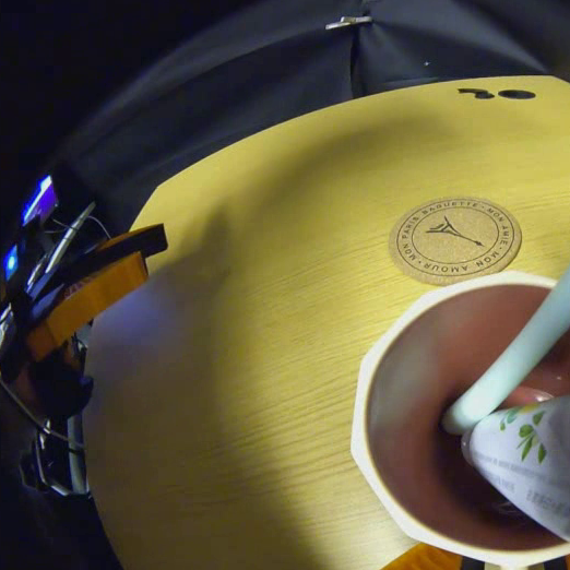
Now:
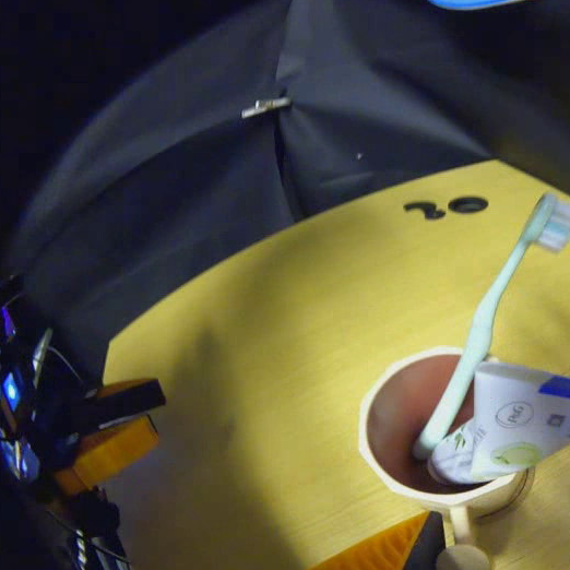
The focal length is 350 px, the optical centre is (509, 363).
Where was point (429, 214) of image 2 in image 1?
[480, 96]
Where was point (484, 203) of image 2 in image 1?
[532, 95]
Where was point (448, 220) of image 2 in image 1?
[497, 101]
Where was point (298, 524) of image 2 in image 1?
[256, 314]
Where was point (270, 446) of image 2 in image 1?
[264, 248]
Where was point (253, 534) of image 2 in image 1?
[209, 329]
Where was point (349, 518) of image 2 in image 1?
[308, 306]
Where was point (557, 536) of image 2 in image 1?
hidden
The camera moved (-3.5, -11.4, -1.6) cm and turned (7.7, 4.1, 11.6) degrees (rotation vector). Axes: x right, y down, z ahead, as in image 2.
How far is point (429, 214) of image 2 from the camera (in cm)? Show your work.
Same point in image 1: (480, 96)
Lens distortion: too large to triangulate
Estimated depth ≈ 41.8 cm
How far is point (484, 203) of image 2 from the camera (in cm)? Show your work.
Same point in image 1: (532, 95)
Lens distortion: too large to triangulate
Estimated depth ≈ 43.2 cm
